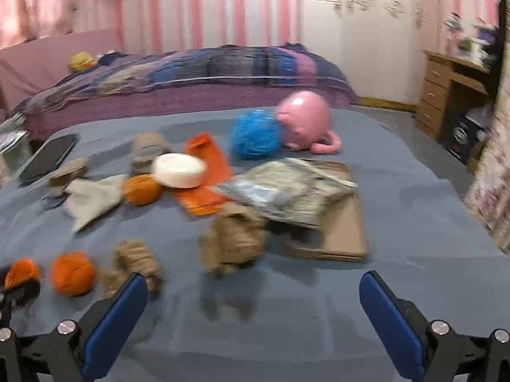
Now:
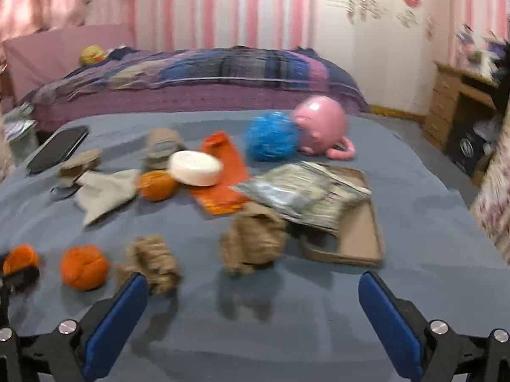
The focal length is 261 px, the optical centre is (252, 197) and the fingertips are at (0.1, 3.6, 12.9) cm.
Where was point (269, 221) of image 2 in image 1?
[246, 220]
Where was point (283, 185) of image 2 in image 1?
[265, 183]
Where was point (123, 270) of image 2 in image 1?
[109, 275]
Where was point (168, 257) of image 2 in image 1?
[149, 260]
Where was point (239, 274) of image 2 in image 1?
[220, 274]
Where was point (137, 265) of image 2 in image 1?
[120, 269]
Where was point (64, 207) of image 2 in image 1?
[54, 215]
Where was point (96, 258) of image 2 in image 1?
[83, 264]
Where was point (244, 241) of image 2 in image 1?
[222, 242]
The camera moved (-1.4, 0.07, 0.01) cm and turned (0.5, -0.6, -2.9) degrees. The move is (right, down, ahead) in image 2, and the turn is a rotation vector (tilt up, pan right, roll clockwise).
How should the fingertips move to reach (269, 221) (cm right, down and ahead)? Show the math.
Same point in image 1: (246, 220)
Lens distortion: small
With the camera's turn undone = (246, 220) rotated by (-0.5, 0.6, 2.9) degrees = (248, 222)
Shift in x = 248 − 269 = -21 px
Pixels from centre = 248 − 252 = -4 px
Depth = (focal length × move right − pixels from centre × move ahead) ÷ shift = (261 × (-1.4) − (-4) × 0.01) ÷ (-21) = (-365.4 − (-0.04)) ÷ (-21) = -365.36 ÷ (-21) = 17.4 cm
Right of the camera = (x − centre x) × depth ÷ focal length = (269 − 252) × 17.4 ÷ 261 = 1.1 cm
Down from the camera = (y − centre y) × depth ÷ focal length = (221 − 197) × 17.4 ÷ 261 = 1.6 cm
Offset = (right, down, depth) − fingertips = (1.1, 1.6, 17.4) − (0.1, 3.6, 12.9) = (1.0, -2.0, 4.5) cm
Between the fingers? no
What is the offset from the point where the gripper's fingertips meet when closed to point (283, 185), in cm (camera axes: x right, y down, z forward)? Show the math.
Same point in image 1: (265, 183)
Lens distortion: small
With the camera's turn undone = (265, 183) rotated by (-0.5, 0.6, 2.9) degrees = (268, 186)
Shift in x = 268 − 283 = -15 px
Pixels from centre = 268 − 252 = 16 px
Depth = (focal length × move right − pixels from centre × move ahead) ÷ shift = (261 × (-1.4) − 16 × 0.01) ÷ (-15) = (-365.4 − 0.16) ÷ (-15) = -365.56 ÷ (-15) = 24.4 cm
Right of the camera = (x − centre x) × depth ÷ focal length = (283 − 252) × 24.4 ÷ 261 = 2.9 cm
Down from the camera = (y − centre y) × depth ÷ focal length = (185 − 197) × 24.4 ÷ 261 = -1.1 cm
Offset = (right, down, depth) − fingertips = (2.9, -1.1, 24.4) − (0.1, 3.6, 12.9) = (2.8, -4.7, 11.5) cm
Between the fingers? no
